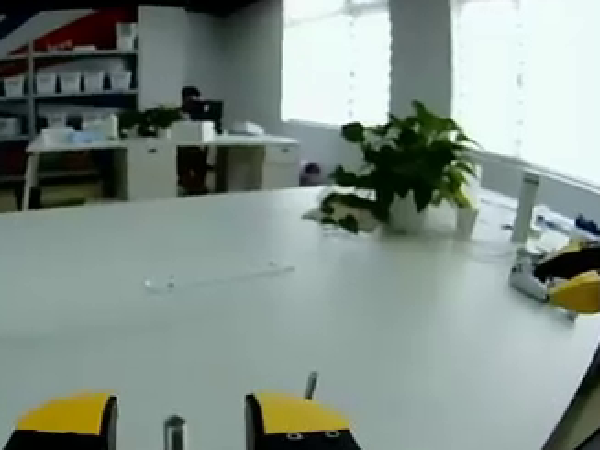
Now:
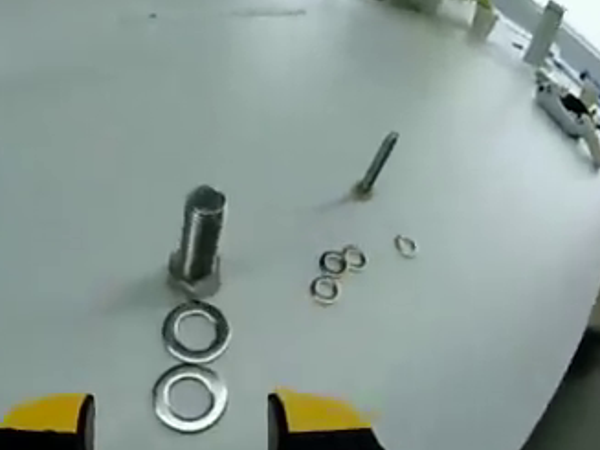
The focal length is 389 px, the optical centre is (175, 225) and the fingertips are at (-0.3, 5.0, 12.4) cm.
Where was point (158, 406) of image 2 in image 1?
out of view
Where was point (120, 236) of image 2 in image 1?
[131, 442]
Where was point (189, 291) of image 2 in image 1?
out of view
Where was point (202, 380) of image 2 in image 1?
out of view
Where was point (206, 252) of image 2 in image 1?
out of view
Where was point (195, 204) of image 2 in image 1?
[169, 425]
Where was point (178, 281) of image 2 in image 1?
out of view
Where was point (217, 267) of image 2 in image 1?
out of view
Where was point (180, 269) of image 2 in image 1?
out of view
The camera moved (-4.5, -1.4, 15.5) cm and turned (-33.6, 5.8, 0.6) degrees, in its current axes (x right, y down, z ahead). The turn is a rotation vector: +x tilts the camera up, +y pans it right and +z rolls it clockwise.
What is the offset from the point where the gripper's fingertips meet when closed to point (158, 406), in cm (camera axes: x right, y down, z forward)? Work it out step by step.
Match in image 1: out of view, so can't triangulate
Depth: about 17.5 cm
Right of the camera: about -0.8 cm
Down from the camera: about 8.8 cm
Offset = (right, down, depth) - fingertips = (-0.8, 8.8, 17.5) - (-0.3, 5.0, 12.4) = (-0.5, 3.8, 5.1) cm
Between the fingers? no
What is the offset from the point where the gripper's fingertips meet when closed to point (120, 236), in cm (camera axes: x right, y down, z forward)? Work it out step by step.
Match in image 1: (131, 442)
Lens distortion: too large to triangulate
Depth: about 24.0 cm
Right of the camera = (x - centre x) * depth / focal length = (120 - 175) * 24.0 / 389 = -3.4 cm
Down from the camera = (y - centre y) * depth / focal length = (236 - 225) * 24.0 / 389 = 0.7 cm
Offset = (right, down, depth) - fingertips = (-3.4, 0.7, 24.0) - (-0.3, 5.0, 12.4) = (-3.1, -4.3, 11.6) cm
Between the fingers? no
